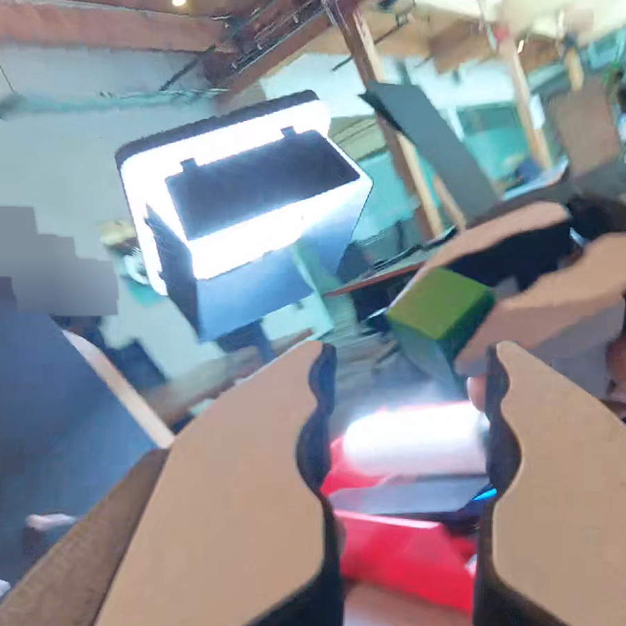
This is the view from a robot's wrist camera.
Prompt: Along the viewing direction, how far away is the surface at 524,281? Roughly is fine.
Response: 21 centimetres

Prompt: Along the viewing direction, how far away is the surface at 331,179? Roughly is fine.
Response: 56 centimetres

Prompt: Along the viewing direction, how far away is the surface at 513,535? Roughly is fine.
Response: 7 centimetres

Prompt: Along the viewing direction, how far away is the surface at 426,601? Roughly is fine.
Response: 48 centimetres

